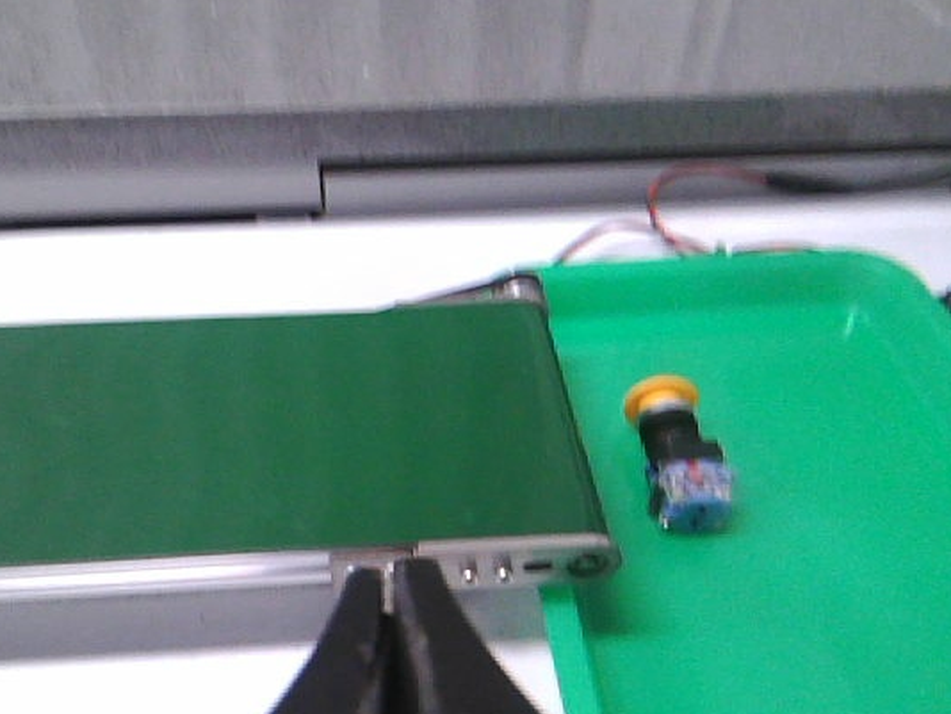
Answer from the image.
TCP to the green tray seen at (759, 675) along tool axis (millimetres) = 208
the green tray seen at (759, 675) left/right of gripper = right
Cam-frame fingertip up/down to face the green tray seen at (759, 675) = down
